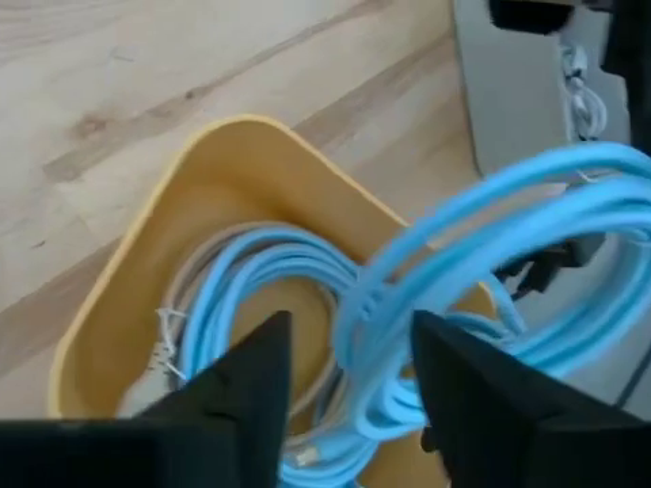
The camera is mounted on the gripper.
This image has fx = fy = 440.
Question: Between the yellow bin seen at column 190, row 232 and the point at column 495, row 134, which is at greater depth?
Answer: point at column 495, row 134

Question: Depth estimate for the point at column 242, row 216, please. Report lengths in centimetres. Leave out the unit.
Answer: 24.5

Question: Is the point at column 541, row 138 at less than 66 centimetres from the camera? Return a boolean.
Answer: true

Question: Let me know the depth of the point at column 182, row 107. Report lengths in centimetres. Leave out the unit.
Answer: 23.8

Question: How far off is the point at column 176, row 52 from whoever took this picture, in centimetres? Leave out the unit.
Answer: 23.6

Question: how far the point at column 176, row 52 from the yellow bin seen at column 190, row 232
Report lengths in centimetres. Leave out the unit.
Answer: 9.9

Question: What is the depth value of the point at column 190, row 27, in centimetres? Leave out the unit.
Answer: 24.0

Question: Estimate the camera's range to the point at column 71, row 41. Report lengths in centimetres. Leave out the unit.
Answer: 20.9

